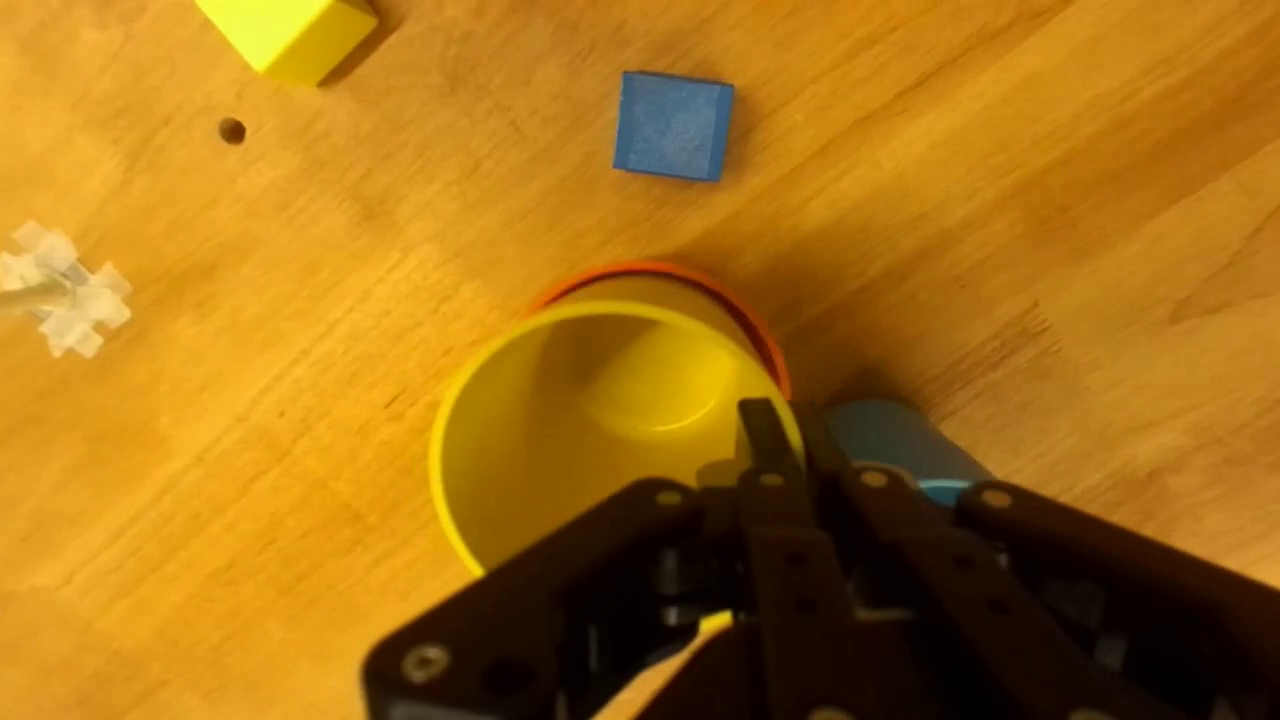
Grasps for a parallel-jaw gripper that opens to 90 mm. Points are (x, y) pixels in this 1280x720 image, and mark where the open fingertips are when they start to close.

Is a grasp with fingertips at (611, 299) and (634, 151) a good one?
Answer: No

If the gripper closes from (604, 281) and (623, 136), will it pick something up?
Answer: No

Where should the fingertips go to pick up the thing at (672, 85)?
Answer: [[591, 113], [757, 136]]

